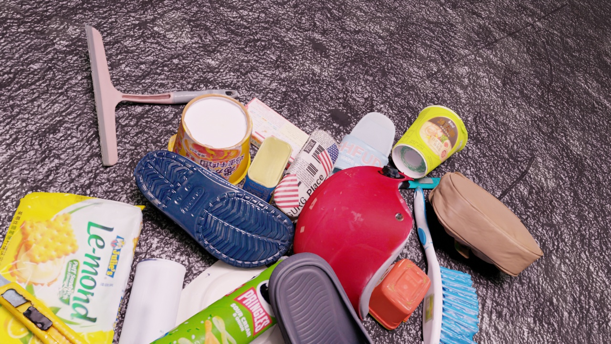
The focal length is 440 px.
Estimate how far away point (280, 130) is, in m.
0.797
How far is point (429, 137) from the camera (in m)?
0.797
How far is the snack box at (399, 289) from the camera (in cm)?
68.6
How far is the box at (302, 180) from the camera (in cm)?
72.1
